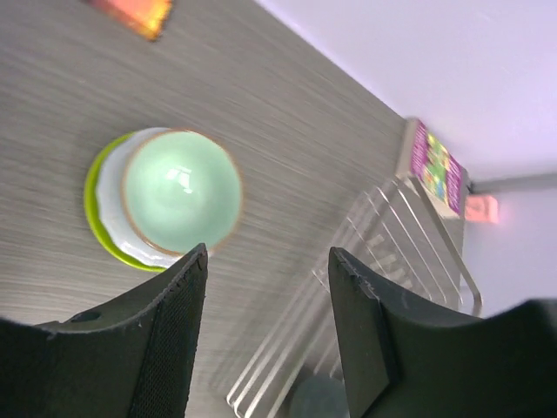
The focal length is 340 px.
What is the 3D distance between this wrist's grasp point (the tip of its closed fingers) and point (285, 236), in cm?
33.4

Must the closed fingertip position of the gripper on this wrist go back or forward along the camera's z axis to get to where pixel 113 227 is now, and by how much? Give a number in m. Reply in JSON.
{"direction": "forward", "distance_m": 0.176}

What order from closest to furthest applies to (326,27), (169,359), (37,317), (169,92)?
(169,359) < (37,317) < (169,92) < (326,27)

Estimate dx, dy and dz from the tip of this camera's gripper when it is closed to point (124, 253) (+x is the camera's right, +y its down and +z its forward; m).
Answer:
(-0.148, 0.024, 0.184)

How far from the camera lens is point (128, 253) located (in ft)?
1.089

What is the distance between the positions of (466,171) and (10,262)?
914 millimetres

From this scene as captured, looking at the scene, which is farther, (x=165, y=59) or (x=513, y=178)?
(x=513, y=178)

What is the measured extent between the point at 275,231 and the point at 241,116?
0.527 feet

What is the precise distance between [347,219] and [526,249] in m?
0.515

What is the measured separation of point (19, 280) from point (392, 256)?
554 mm

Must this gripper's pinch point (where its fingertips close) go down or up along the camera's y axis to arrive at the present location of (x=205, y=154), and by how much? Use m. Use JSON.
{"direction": "up", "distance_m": 0.074}

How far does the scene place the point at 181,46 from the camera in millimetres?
407

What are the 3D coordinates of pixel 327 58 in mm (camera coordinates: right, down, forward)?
(80, -253, 566)

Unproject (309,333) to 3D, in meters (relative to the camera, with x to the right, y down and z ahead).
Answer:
(0.032, 0.130, 0.362)

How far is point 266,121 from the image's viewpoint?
477 millimetres

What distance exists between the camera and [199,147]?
0.336 meters

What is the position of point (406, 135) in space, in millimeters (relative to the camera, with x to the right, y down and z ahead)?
(255, -151, 680)

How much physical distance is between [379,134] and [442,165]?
0.611 ft

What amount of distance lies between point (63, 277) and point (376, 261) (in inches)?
18.58

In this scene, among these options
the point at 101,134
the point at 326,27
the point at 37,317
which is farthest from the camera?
the point at 326,27

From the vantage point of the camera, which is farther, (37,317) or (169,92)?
(169,92)

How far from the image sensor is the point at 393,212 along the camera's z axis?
635 millimetres

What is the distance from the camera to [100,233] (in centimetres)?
32.0

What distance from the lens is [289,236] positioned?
486mm

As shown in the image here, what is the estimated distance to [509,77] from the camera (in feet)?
1.758

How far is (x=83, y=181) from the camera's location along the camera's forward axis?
0.333m

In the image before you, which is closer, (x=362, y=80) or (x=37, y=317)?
(x=37, y=317)
